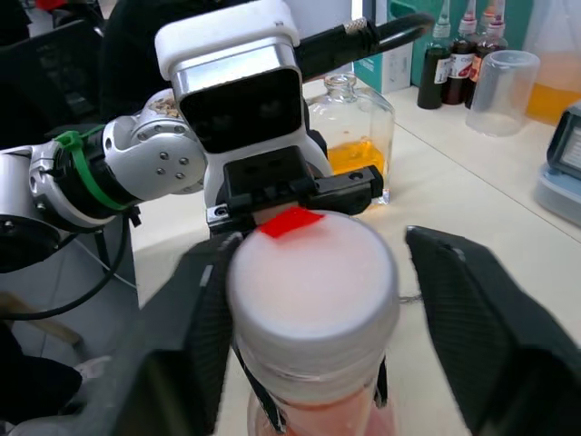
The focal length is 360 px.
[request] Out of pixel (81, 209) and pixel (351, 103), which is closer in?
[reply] pixel (81, 209)
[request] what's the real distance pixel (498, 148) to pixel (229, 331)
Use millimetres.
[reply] about 477 mm
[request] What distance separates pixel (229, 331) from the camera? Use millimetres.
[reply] about 84 mm
